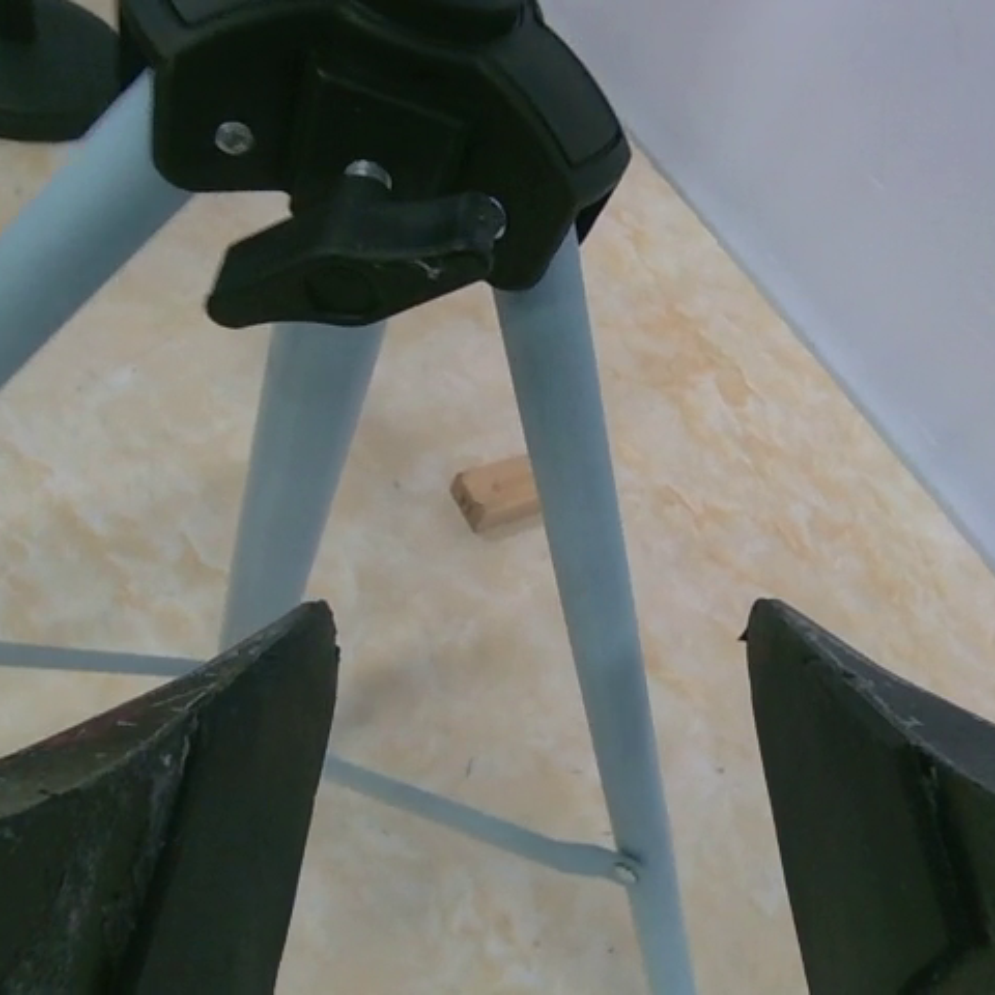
Prompt: To move the view from the tripod leg at pixel (544, 316) over to the small black lever at pixel (367, 253), should the frame pan left or right?
Response: Left

Prompt: If a caption for this image read 'the tripod leg at pixel (544, 316) is on the left, the small black lever at pixel (367, 253) is on the right', would the caption contain an error?
Response: Yes

